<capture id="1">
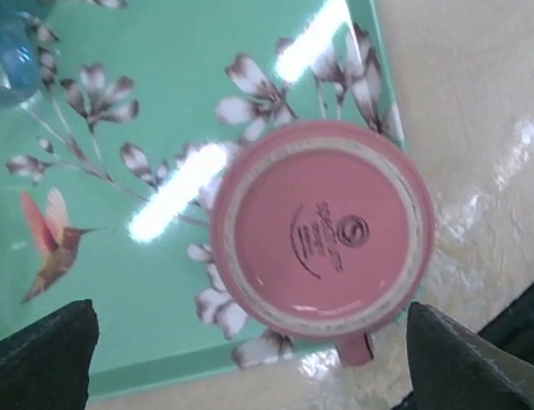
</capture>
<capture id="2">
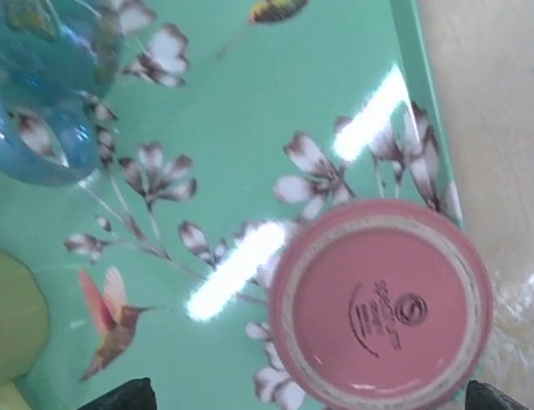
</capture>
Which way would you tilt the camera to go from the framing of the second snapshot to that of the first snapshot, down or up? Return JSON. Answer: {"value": "down"}
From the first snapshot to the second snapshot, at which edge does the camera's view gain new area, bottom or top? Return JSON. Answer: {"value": "top"}
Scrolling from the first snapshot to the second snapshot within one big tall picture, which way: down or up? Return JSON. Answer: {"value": "up"}
